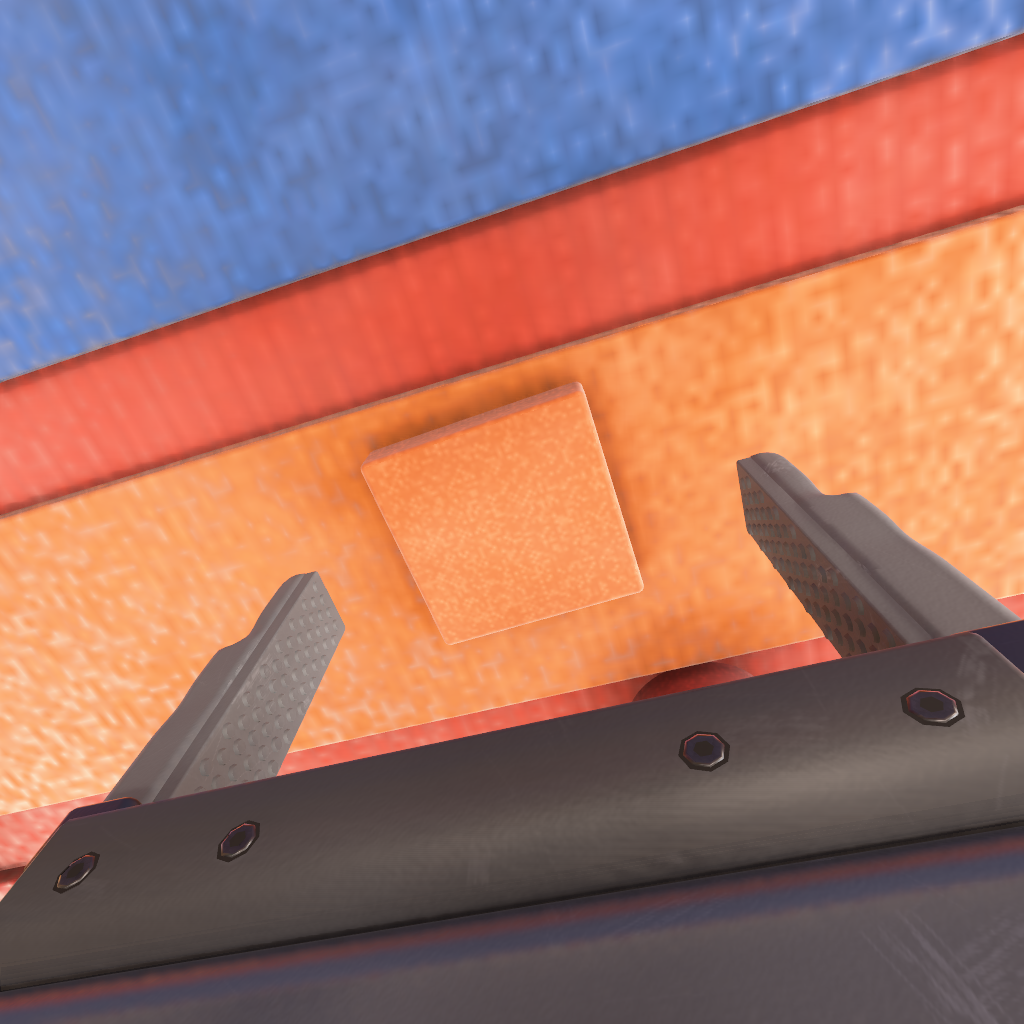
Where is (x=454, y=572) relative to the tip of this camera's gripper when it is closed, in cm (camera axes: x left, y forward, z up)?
(2.2, 3.4, -0.9)

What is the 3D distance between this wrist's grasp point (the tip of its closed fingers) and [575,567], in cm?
3.7

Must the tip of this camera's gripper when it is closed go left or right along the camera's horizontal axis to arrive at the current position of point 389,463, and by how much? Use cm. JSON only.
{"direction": "left", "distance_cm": 4.0}

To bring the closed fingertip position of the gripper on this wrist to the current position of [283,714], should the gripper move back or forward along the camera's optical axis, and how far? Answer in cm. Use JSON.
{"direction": "back", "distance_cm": 2.7}

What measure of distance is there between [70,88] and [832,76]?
0.617 ft

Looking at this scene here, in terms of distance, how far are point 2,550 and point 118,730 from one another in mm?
85

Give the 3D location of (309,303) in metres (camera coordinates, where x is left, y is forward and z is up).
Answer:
(0.060, 0.176, 0.062)

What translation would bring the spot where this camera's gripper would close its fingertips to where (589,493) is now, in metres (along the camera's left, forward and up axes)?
(-0.020, 0.022, 0.016)

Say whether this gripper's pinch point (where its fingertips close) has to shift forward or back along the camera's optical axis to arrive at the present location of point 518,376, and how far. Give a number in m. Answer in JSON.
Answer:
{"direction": "forward", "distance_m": 0.020}

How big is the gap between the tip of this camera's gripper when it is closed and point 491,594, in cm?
4.2

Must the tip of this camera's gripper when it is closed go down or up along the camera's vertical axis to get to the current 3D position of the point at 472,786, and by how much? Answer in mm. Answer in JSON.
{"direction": "down", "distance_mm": 19}

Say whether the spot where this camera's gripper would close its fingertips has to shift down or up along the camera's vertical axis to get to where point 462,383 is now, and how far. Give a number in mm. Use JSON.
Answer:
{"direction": "up", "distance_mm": 49}

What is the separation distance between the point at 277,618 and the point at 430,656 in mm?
89

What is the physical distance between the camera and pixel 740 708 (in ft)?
0.198

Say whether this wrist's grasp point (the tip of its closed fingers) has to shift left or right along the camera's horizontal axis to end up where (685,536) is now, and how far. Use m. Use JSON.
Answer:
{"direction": "right", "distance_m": 0.054}

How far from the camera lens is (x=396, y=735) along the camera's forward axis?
0.249 m

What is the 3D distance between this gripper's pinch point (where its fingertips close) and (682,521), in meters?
0.066

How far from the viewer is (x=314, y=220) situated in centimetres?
16.0

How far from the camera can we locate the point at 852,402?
0.581 feet

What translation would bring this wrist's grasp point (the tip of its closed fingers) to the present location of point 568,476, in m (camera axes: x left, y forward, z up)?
(-0.013, 0.019, 0.021)
